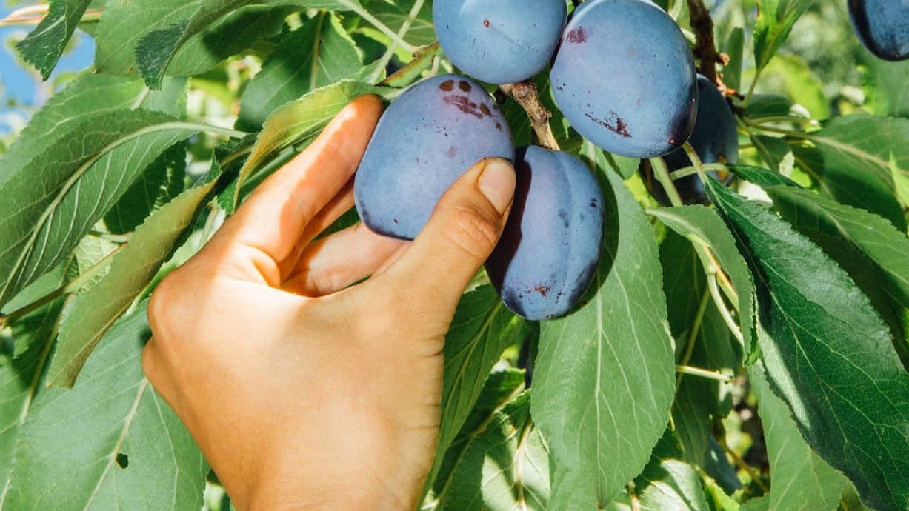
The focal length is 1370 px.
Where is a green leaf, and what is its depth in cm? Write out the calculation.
Position in the image: (609, 358)
Edge pixels: (593, 501), (621, 181)
Size in pixels = sqrt((621 - 593)^2 + (501 - 181)^2) = 321 px
True size ≈ 9.7 cm
Distance = focal length * true size / size in pixels = 1370 * 9.7 / 321 = 41.4 cm
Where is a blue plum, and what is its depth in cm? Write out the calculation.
Position in the image: (549, 235)
Edge pixels: (533, 320), (564, 152)
Size in pixels = sqrt((564 - 533)^2 + (320 - 152)^2) = 171 px
True size ≈ 4.8 cm
Distance = focal length * true size / size in pixels = 1370 * 4.8 / 171 = 38.5 cm
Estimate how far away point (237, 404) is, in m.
0.388
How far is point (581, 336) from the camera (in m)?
0.418
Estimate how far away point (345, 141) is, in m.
0.412
